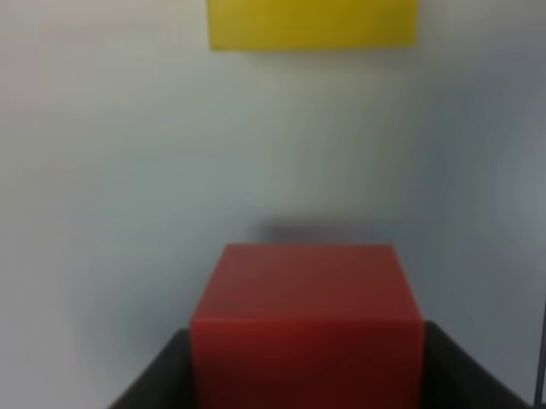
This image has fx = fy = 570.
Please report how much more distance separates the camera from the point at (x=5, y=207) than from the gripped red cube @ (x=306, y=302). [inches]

1.6 inches

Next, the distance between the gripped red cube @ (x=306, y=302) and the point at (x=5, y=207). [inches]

3.4 inches

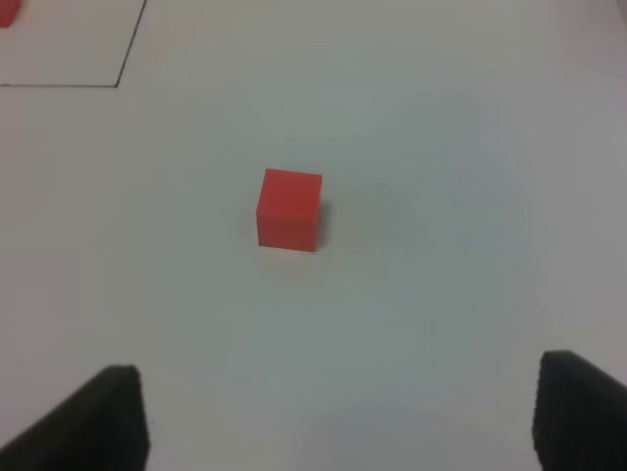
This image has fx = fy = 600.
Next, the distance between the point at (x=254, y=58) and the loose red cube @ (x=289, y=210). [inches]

8.9 inches

